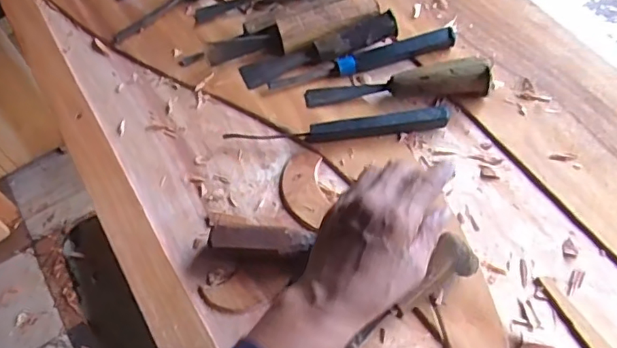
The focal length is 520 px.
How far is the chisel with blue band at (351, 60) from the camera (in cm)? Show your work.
Endpoints: (268, 88), (455, 35)
Physical size ≈ 23.2 cm
Size in the image = sqrt((455 - 268)^2 + (88 - 35)^2) = 194 px
Depth = focal length * physical size / size in the image = 520 * 23.2 / 194 = 62.2 cm
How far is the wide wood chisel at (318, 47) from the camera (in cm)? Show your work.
Endpoints: (242, 79), (395, 20)
Physical size ≈ 19.6 cm
Size in the image = sqrt((395 - 242)^2 + (79 - 20)^2) = 164 px
Depth = focal length * physical size / size in the image = 520 * 19.6 / 164 = 62.1 cm
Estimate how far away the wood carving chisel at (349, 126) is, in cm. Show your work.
Endpoints: (229, 138), (448, 109)
Physical size ≈ 24.6 cm
Size in the image = sqrt((448 - 229)^2 + (138 - 109)^2) = 221 px
Depth = focal length * physical size / size in the image = 520 * 24.6 / 221 = 57.9 cm
